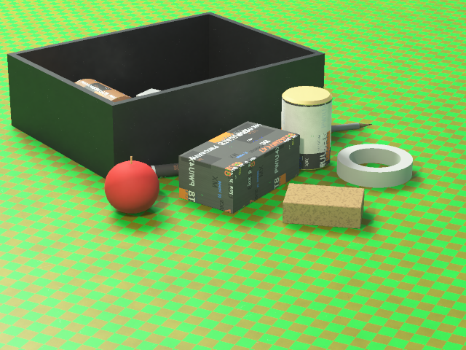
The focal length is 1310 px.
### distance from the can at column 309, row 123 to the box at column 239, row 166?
0.6 feet

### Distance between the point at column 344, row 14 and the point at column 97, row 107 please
3.2 feet

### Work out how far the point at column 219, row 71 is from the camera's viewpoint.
7.5 feet

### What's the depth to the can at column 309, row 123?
6.3 feet

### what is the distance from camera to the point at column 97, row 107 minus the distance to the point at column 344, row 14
-2.7 feet

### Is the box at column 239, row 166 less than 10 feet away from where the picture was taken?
yep

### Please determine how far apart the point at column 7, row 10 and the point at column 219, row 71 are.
2.1 feet

